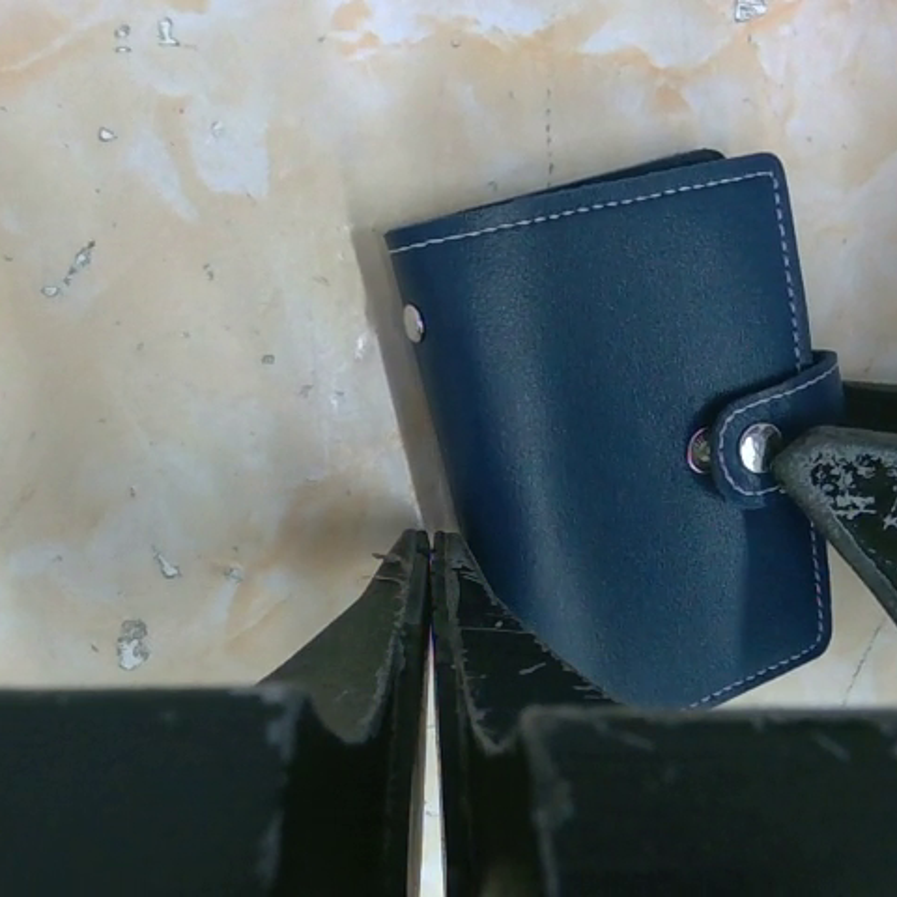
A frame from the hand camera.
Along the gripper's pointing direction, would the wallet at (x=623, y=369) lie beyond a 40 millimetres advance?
no
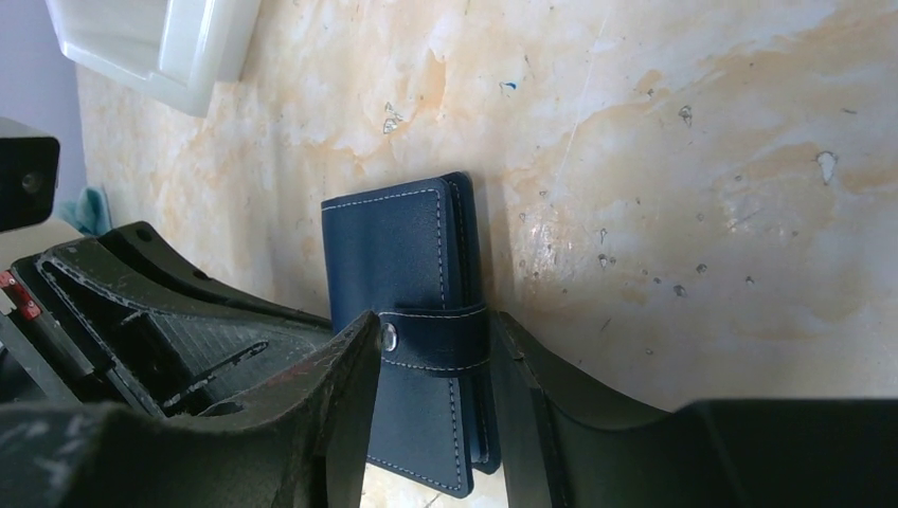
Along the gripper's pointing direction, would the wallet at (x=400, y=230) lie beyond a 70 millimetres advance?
no
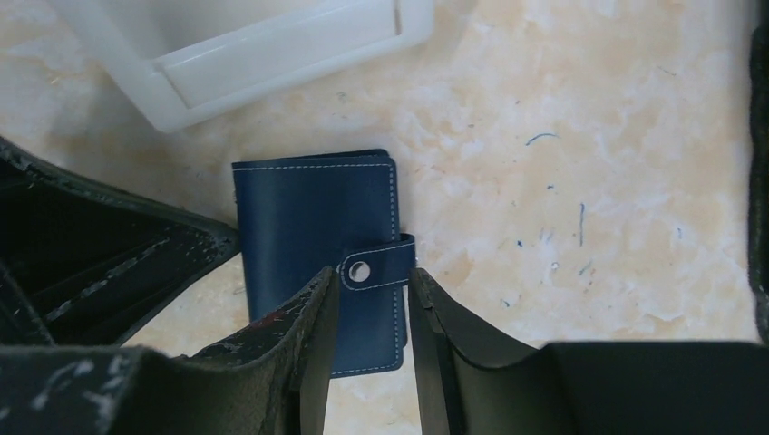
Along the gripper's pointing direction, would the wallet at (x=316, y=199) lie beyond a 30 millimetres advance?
yes
